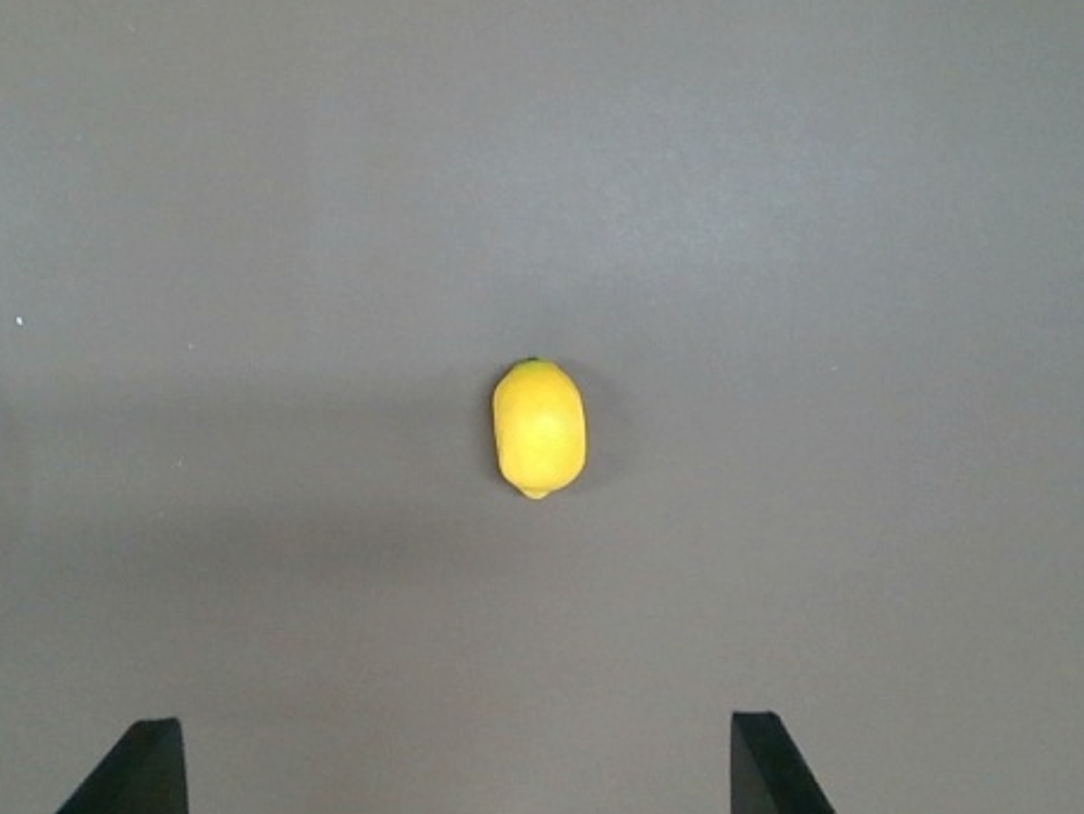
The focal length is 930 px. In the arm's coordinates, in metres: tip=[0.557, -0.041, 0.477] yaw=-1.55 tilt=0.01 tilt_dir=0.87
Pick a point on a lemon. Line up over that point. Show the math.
Lemon: pixel (538, 423)
Where the gripper would land: (503, 417)
Error right in the image ~ 0.022 m
Error up in the image ~ -0.003 m
Image right, in the arm's axes = (cos(yaw), sin(yaw)) = (cos(-1.55), sin(-1.55)) = (0.021, -1.000)
Image up, in the arm's axes = (-sin(yaw), cos(yaw)) = (1.000, 0.021)
Move = error right * image right + error up * image up = 0.022 * (0.021, -1.000) + (-0.003) * (1.000, 0.021) = (-0.003, -0.022) m
Target = tip + move = (0.557, -0.041) + (-0.003, -0.022) = (0.554, -0.063) m
Distance to move = sqrt((-0.003)**2 + (-0.022)**2) = 0.022 m
Lined up before the move (within 0.02 m)? 0.022 >= 0.02, so no
